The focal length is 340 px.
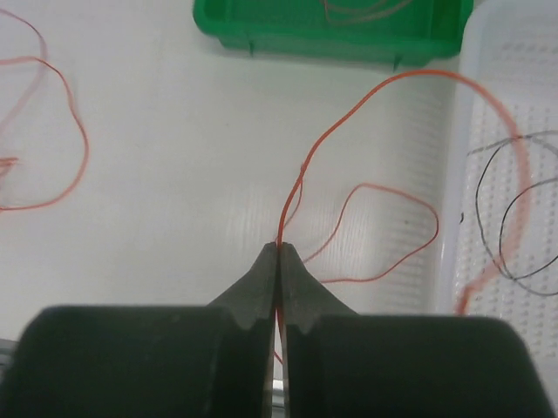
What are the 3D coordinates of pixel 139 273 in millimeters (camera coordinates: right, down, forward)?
(-149, 66, 357)

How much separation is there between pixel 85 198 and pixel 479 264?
1.367ft

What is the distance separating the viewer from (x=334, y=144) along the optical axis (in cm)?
35.6

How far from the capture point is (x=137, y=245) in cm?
35.8

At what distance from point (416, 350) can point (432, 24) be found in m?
0.398

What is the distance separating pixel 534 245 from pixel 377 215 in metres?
0.157

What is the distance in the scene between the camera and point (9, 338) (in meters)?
0.360

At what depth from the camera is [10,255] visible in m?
0.360

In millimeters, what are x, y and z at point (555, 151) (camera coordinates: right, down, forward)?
(279, -60, 339)

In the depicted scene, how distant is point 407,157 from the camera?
0.354 metres

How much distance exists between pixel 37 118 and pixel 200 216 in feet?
0.687

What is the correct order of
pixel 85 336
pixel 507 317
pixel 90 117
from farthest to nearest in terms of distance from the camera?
pixel 90 117
pixel 507 317
pixel 85 336

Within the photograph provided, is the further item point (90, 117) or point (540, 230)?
point (90, 117)

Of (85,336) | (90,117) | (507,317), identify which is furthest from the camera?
(90,117)

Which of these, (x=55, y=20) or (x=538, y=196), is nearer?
(x=538, y=196)

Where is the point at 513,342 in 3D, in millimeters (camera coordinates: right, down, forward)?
(21, 12, 31)

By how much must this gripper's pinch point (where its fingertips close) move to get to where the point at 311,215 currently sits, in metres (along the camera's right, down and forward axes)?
(0.034, -0.013, 0.204)

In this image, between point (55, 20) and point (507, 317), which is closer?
point (507, 317)

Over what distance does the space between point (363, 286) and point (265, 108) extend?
21.4 cm

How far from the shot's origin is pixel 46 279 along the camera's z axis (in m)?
0.359

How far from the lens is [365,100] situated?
35.7 centimetres

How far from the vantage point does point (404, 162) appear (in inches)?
13.93

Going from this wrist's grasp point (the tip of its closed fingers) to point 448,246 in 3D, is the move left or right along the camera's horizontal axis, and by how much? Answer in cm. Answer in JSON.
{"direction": "right", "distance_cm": 12.5}

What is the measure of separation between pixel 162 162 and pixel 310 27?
0.692ft

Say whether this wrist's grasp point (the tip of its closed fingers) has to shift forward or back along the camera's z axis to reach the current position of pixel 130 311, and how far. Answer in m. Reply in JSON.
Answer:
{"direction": "back", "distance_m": 0.117}

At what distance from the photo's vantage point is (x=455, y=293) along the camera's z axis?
0.336m

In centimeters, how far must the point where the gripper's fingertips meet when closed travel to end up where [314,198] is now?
21.0
